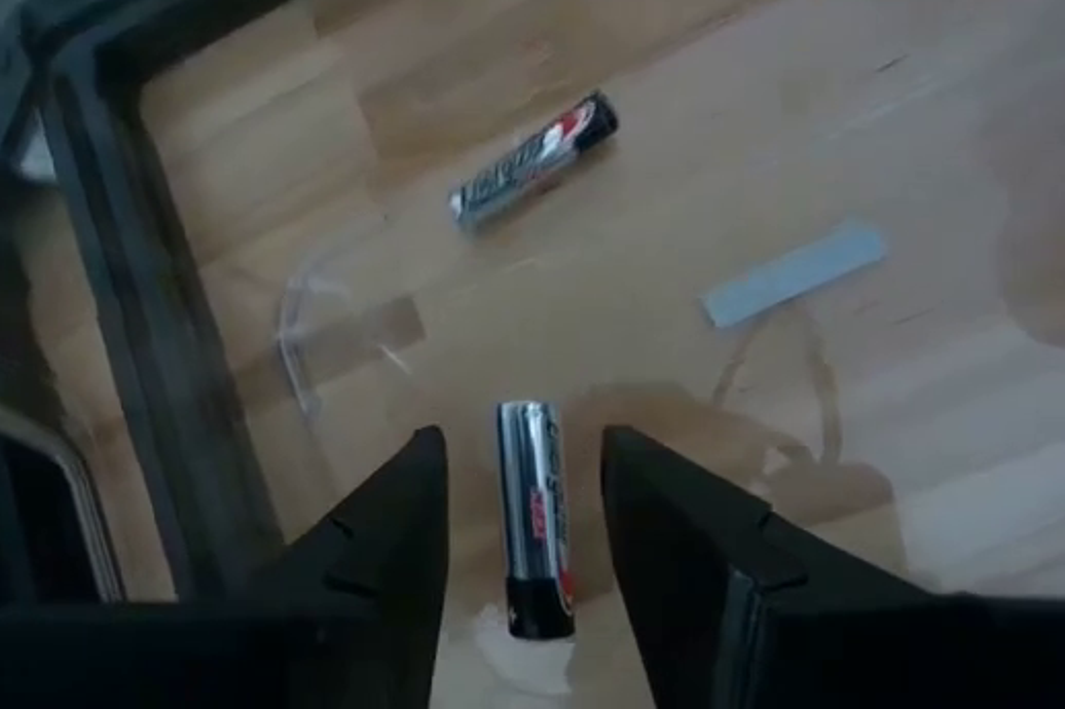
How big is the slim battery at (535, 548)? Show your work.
Actual span ≈ 4.9 cm
Endpoints: (526, 400), (541, 638)
Span in pixels = √((541 - 526)² + (638 - 400)²) = 238 px
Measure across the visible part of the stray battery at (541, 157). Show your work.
Actual span ≈ 4.5 cm
Endpoints: (454, 220), (611, 107)
Span in pixels = √((611 - 454)² + (220 - 107)²) = 193 px
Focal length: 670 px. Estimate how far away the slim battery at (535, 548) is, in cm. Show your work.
Distance from the camera = focal length · actual span / span in pixels = 670 · 4.9 / 238 = 13.8 cm
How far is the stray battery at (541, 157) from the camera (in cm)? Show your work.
Distance from the camera = focal length · actual span / span in pixels = 670 · 4.5 / 193 = 15.6 cm
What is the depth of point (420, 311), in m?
0.16
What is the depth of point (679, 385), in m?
0.15
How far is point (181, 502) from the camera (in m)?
0.15
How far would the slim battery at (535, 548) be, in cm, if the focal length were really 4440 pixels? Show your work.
Distance from the camera = focal length · actual span / span in pixels = 4440 · 4.9 / 238 = 91.4 cm
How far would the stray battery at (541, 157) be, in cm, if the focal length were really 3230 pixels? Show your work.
Distance from the camera = focal length · actual span / span in pixels = 3230 · 4.5 / 193 = 75.3 cm
